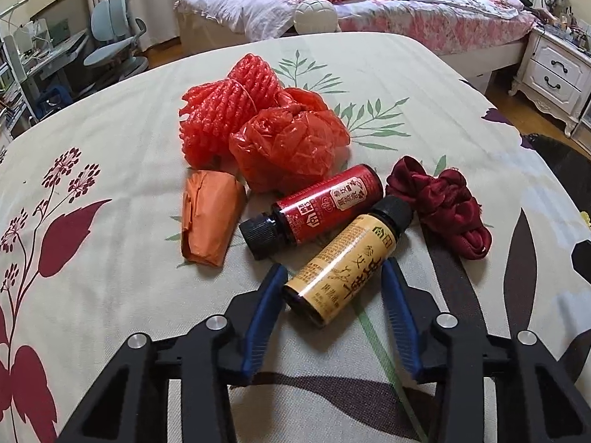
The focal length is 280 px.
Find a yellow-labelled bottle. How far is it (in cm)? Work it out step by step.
Position in the image: (335, 275)
Edge pixels: (334, 239), (369, 277)
Span in pixels = sqrt((369 - 334)**2 + (277 - 239)**2) = 52 px
Real span ~ 2.1 cm
Depth = focal length * real span / span in pixels = 280 * 2.1 / 52 = 11.3 cm
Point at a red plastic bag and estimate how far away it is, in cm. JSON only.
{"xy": [285, 147], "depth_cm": 12.8}
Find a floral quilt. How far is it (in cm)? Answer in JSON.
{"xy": [452, 12], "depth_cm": 73.8}
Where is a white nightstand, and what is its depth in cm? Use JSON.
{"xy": [555, 76], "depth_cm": 117.1}
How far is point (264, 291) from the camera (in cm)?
9.6
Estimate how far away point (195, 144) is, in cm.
14.2
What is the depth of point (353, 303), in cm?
11.8
